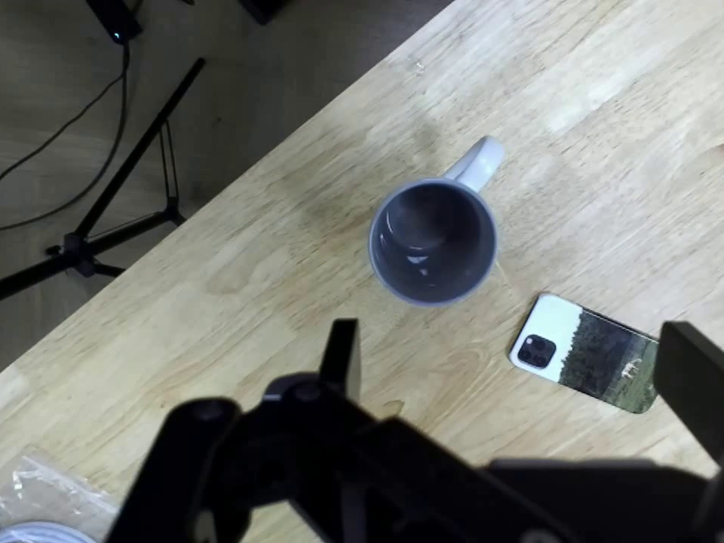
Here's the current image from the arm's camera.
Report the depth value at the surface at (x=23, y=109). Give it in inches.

45.4 in

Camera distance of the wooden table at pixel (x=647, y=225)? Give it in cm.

47.1 cm

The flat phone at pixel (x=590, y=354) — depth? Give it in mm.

494 mm

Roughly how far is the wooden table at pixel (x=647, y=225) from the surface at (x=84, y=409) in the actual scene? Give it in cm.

54.0 cm

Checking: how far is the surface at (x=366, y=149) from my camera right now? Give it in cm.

46.5 cm

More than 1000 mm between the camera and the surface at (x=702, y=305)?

No

